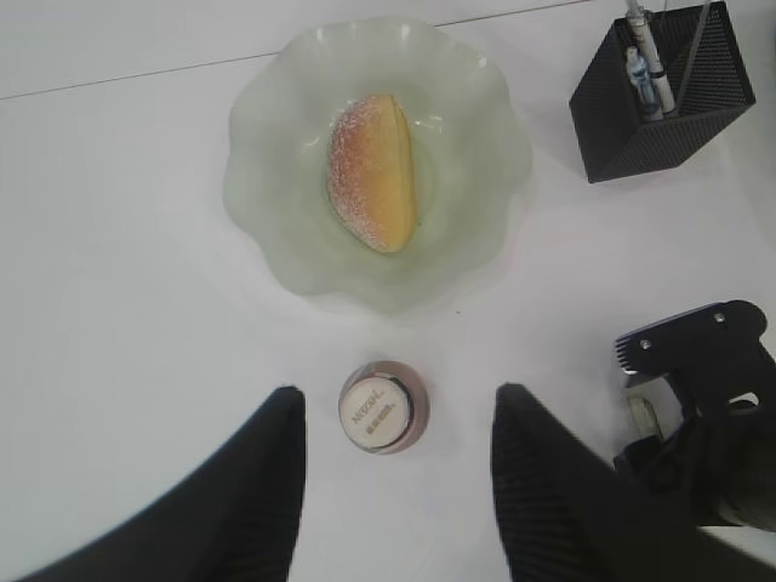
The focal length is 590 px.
Query: open gripper how much for the bread?
Result: 6.0 centimetres
Query: The bread length?
Result: 11.1 centimetres
